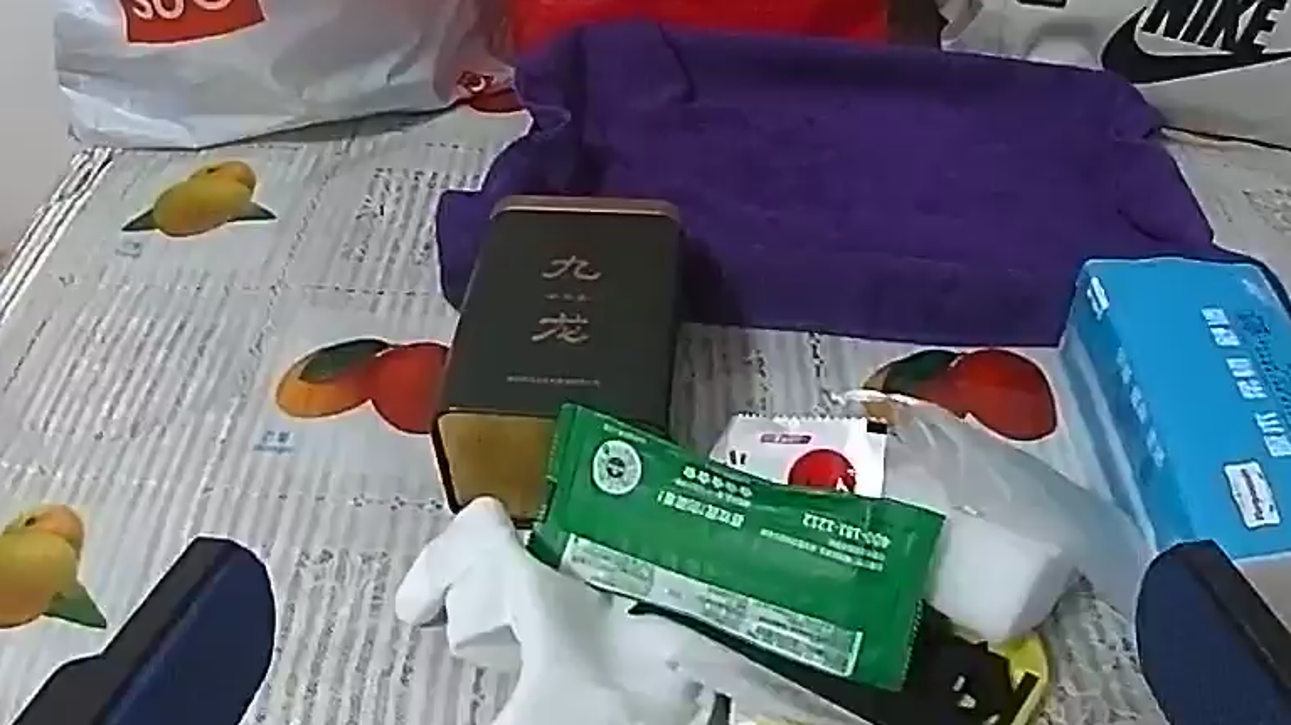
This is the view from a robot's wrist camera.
(1) Would it be accurate to say the blue tissue pack @ column 1216, row 424 is farther from the camera than the grey Nike pouch @ column 1253, row 7?
Solution: no
(2) Trimming a strip off just one side edge, which side, left or right, would you crop to cut out the green packet @ column 813, row 576 but keep the grey Nike pouch @ column 1253, row 7?
Solution: left
(3) Turn the picture a quarter turn counterclockwise: would the grey Nike pouch @ column 1253, row 7 be above or below the green packet @ column 813, row 576?
Solution: above
(4) Turn the image upside down: which of the green packet @ column 813, row 576 or the grey Nike pouch @ column 1253, row 7 would now appear higher?
Solution: the green packet
